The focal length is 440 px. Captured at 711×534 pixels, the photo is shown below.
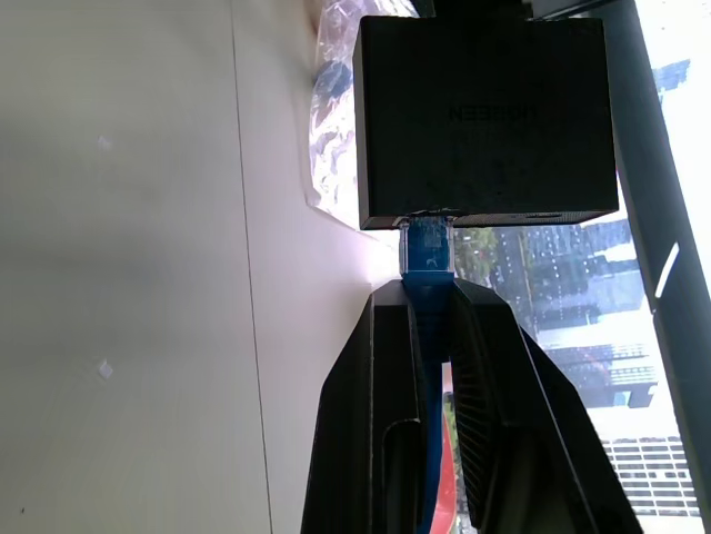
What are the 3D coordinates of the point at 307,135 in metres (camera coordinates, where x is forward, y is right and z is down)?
(0.423, -0.041, -0.127)

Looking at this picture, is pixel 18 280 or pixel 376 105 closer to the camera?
pixel 376 105

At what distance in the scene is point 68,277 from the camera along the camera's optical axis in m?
0.161

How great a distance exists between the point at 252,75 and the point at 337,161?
120mm

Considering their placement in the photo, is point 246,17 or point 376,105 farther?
point 246,17

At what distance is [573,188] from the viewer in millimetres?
89

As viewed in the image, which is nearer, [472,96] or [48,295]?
[472,96]

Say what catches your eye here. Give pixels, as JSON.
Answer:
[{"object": "blue Ethernet cable", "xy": [427, 247]}]

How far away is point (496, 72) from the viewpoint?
0.090 m

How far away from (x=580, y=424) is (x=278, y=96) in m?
0.375

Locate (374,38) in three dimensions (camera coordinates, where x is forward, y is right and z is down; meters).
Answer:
(0.090, 0.005, -0.047)

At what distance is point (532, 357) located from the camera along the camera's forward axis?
6.9 cm

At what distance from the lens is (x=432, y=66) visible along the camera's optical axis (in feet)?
0.293

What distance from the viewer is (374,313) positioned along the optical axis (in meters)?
0.082

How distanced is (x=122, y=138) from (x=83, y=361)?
108 mm

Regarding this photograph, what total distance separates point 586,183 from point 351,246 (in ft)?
1.163

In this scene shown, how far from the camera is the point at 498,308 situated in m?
0.080

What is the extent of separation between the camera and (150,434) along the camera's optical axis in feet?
0.588
